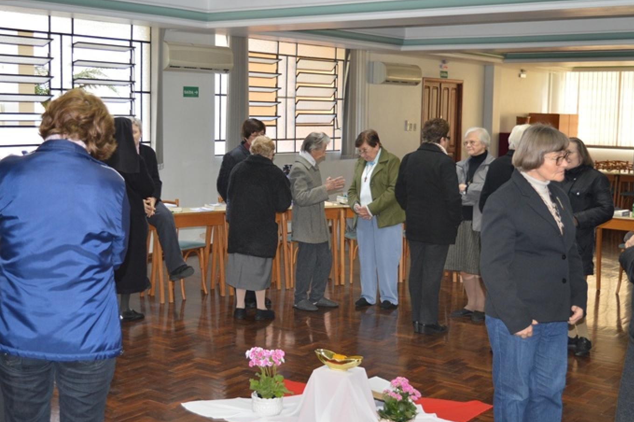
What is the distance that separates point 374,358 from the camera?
5.89 metres

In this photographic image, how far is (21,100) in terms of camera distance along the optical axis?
354 inches

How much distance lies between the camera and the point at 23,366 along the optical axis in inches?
106

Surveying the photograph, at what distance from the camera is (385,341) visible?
6354 millimetres

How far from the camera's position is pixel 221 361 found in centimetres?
574

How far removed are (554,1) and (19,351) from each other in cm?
633

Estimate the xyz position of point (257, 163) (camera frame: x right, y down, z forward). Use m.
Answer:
(-0.47, -0.38, 6.56)

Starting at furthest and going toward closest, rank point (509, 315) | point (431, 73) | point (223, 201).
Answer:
1. point (431, 73)
2. point (223, 201)
3. point (509, 315)

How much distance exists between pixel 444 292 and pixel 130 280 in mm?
3330

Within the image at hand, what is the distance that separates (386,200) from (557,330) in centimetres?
356

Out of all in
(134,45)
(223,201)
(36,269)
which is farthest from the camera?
(134,45)

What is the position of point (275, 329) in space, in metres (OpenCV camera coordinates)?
(-0.33, 0.94, 6.65)

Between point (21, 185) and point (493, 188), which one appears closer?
point (21, 185)

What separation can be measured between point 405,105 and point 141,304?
7863 mm

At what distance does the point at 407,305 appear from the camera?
7.58 metres

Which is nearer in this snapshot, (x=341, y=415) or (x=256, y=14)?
(x=341, y=415)

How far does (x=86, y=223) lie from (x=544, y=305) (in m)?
1.93

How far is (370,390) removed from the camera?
4.42 meters

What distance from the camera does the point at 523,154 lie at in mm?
3620

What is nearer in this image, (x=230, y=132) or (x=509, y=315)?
(x=509, y=315)

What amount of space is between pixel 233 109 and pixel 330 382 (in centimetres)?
710

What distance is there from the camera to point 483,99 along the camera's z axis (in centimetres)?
1681

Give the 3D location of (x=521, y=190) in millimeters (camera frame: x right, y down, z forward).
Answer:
(867, -86, 3564)
